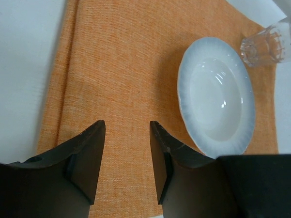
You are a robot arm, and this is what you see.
In this image, the depth of the plate @ <218, 97> is roughly thirty-one centimetres.
Measured left/right from the fingertips, the plate @ <218, 97> sits fourteen centimetres to the right.
